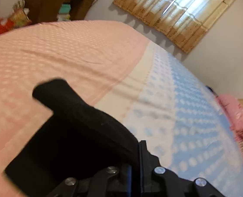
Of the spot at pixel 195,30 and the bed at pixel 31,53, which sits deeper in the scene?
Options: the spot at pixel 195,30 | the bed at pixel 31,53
the spot at pixel 195,30
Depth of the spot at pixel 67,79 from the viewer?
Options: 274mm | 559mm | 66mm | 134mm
274mm
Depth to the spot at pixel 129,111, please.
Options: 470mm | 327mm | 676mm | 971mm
327mm
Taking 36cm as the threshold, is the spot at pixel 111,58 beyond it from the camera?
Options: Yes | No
Yes
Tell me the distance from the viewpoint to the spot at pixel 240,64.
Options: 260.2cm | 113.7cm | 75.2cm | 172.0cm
172.0cm
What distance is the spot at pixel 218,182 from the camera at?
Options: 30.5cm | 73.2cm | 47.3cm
30.5cm
